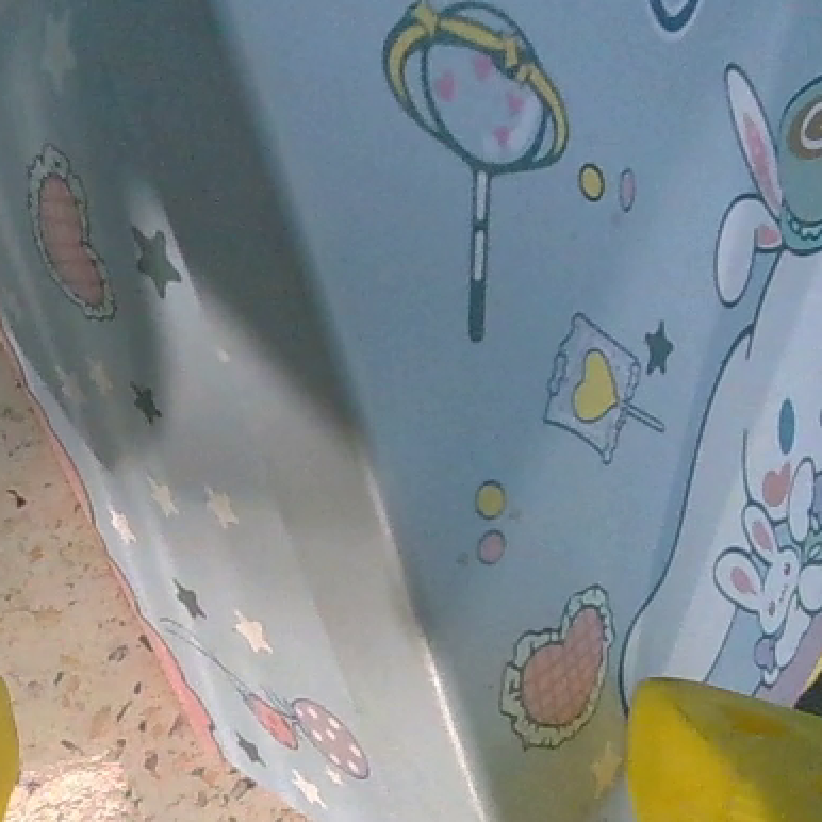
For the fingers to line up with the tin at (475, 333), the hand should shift 13mm right.
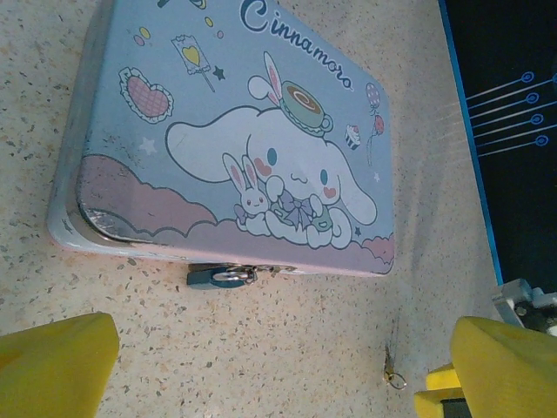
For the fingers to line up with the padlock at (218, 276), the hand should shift 33mm left.
